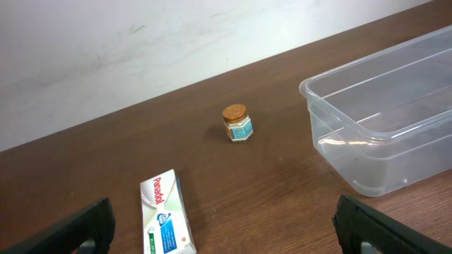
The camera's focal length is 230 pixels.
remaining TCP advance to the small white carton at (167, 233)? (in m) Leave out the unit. 0.101
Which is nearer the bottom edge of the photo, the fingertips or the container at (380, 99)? the fingertips
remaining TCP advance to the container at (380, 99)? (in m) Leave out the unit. 0.243
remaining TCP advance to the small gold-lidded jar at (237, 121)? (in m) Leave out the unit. 0.258
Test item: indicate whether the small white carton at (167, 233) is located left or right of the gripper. left
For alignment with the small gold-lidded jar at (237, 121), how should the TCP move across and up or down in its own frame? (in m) right 0.017 / down 0.077
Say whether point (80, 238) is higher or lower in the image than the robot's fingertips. lower
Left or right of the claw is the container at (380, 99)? right
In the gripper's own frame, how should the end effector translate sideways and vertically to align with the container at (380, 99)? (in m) right 0.222 / down 0.036
